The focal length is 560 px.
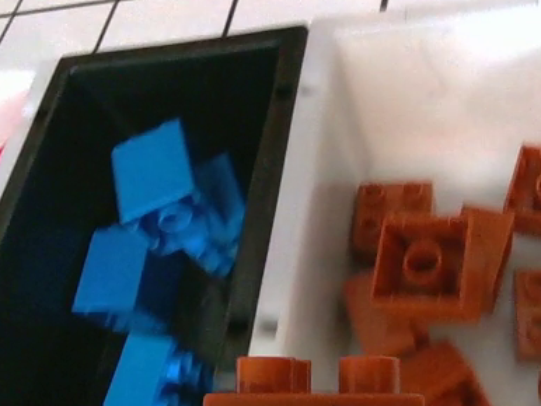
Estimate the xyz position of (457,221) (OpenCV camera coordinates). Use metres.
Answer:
(0.063, 0.006, 0.183)

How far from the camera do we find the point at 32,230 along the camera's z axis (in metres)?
0.231

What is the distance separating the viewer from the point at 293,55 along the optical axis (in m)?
0.213

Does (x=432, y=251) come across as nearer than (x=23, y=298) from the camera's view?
Yes

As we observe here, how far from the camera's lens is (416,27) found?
7.92 inches

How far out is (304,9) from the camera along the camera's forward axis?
34.5 centimetres

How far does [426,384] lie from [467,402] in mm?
18

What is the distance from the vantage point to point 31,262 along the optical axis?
9.02 inches

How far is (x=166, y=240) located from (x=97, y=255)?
0.039 m

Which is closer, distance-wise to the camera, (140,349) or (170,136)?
(140,349)

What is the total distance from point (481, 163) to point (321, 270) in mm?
102

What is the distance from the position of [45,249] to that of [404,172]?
160 mm

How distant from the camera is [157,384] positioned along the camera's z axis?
7.69 inches

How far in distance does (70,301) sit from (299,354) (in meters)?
0.127

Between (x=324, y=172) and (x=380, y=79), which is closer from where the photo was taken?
(x=324, y=172)

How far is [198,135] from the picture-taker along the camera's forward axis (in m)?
0.274

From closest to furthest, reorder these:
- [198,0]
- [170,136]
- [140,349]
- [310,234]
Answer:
[310,234] → [140,349] → [170,136] → [198,0]

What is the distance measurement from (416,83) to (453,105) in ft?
0.066

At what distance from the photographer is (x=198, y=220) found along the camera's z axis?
0.778 ft

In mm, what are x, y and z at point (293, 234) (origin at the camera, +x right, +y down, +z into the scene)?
(7, 10, 173)

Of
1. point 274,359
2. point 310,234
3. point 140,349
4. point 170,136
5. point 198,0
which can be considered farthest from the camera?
point 198,0

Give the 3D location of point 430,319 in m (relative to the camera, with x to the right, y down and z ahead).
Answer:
(0.055, 0.040, 0.186)

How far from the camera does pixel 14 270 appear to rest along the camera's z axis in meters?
0.222
